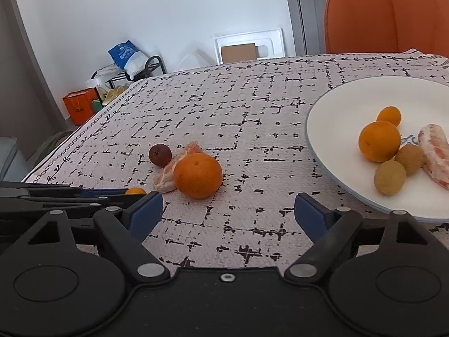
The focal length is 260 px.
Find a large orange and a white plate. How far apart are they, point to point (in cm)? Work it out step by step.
Large orange: at (198, 176), depth ≈ 21.8 cm
White plate: at (337, 119), depth ≈ 24.6 cm
Offset in the image plane ≈ 14.4 cm
Depth offset = 24.6 - 21.8 = 2.8 cm
Distance = √(offset in the image plane² + depth offset²) = √(14.4² + 2.8²) = 14.7 cm
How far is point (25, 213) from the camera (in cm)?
10.7
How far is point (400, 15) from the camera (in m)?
0.581
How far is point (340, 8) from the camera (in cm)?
58.2
